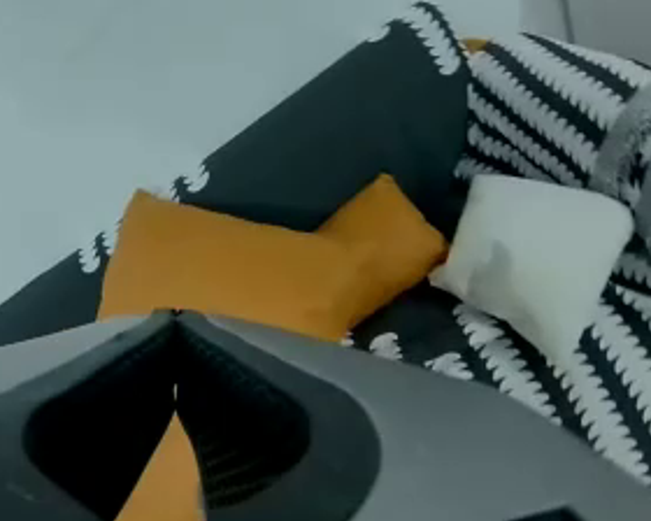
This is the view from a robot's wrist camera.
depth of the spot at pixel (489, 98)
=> approx. 57.5 centimeters
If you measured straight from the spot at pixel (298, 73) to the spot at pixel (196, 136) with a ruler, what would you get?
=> approx. 21.1 centimeters
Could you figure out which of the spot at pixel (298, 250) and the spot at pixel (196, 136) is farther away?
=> the spot at pixel (196, 136)
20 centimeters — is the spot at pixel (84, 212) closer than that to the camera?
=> no
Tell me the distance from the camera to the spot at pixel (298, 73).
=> approx. 55.3 centimeters
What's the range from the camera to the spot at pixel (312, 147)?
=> approx. 57.8 centimeters
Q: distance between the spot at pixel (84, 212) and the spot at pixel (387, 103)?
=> approx. 58.5 centimeters
